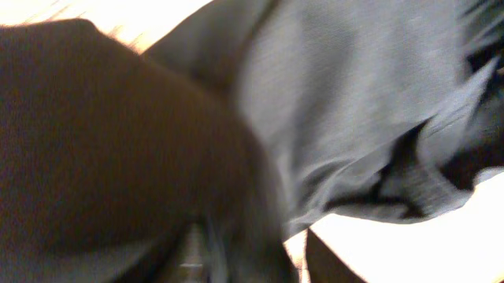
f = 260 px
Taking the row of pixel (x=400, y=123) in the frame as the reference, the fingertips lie below it.
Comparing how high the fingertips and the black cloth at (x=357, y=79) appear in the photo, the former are lower.
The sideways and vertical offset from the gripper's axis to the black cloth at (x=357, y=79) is 0.060 m right and 0.041 m up.
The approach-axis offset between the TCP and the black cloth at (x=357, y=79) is 0.075 m.
